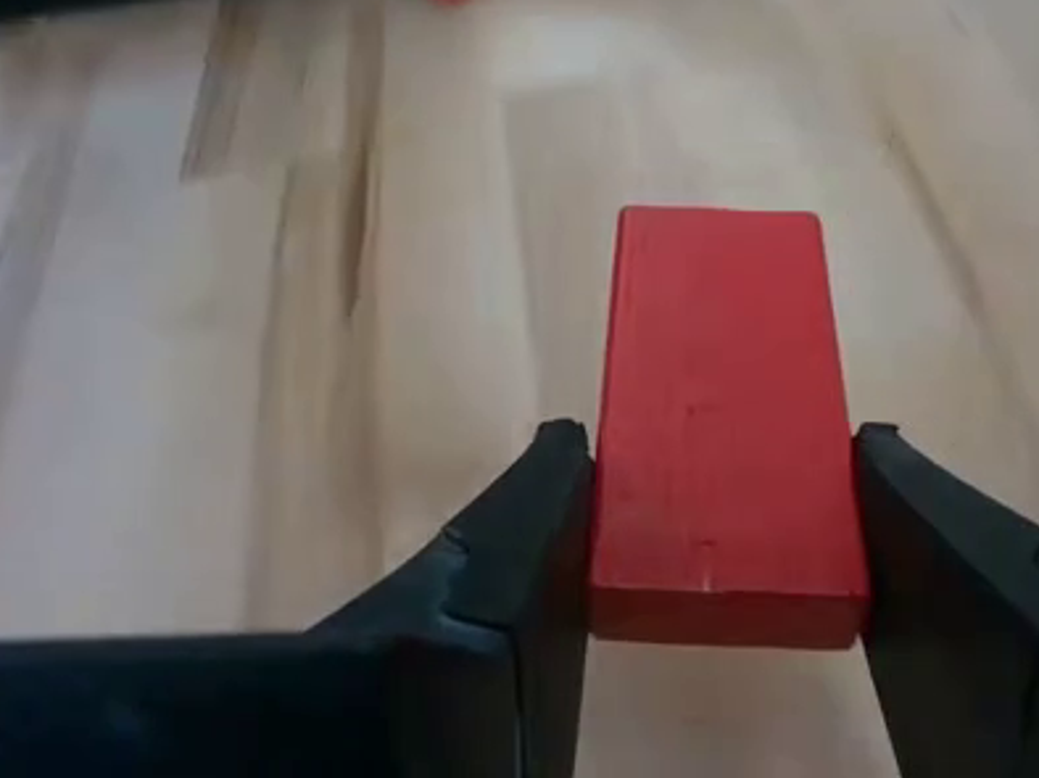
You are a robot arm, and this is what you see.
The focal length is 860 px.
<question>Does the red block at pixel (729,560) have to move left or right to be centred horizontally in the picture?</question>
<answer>left</answer>
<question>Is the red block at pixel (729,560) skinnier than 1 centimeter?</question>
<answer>no</answer>
